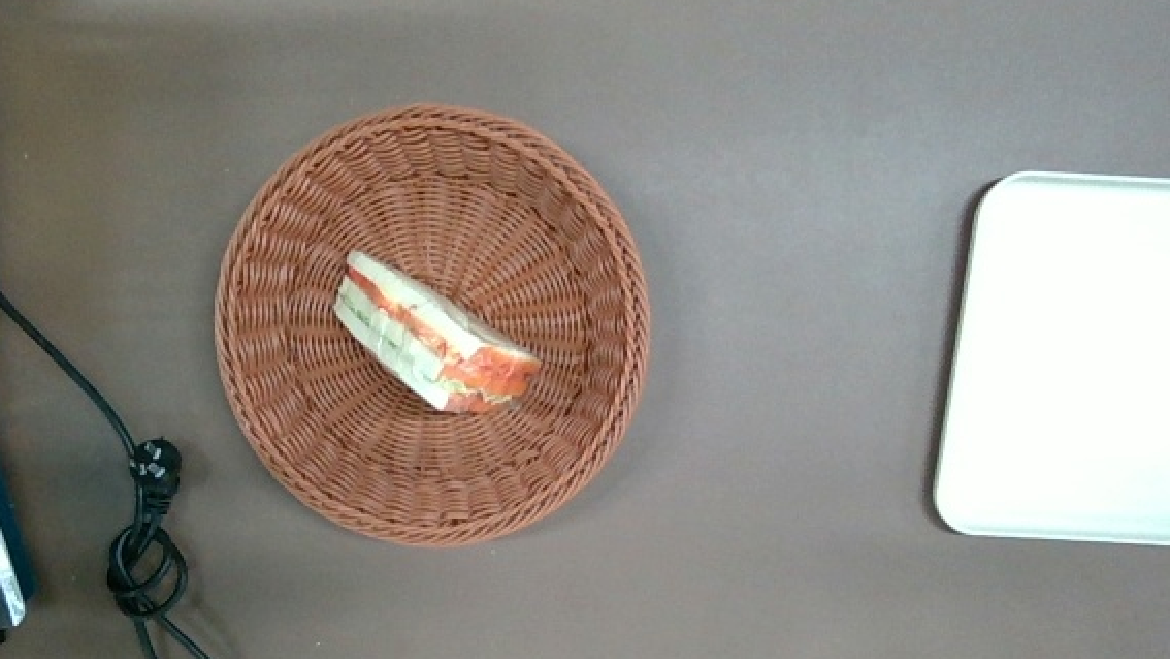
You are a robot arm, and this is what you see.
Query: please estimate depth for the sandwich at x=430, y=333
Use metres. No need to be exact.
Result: 0.48 metres or so.
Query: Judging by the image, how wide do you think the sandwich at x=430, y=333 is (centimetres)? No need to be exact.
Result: 6 centimetres, roughly.
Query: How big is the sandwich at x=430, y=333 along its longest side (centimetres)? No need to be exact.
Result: close to 14 centimetres
